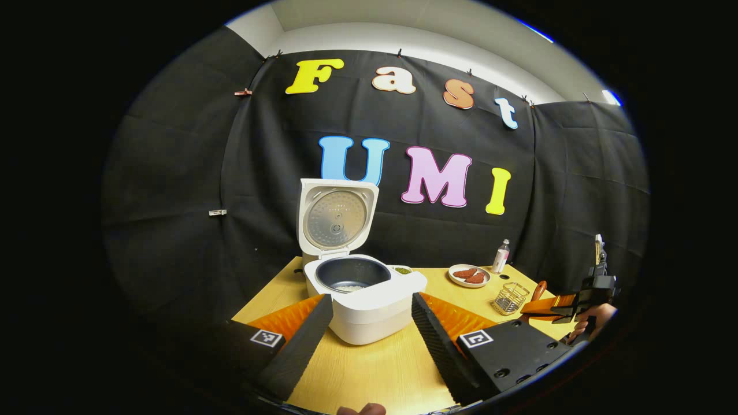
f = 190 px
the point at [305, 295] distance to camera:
515 mm
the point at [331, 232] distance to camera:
518 mm
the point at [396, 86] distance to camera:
769 mm
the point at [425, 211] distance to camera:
866 mm
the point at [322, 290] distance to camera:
364 mm
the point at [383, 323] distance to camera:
304 mm
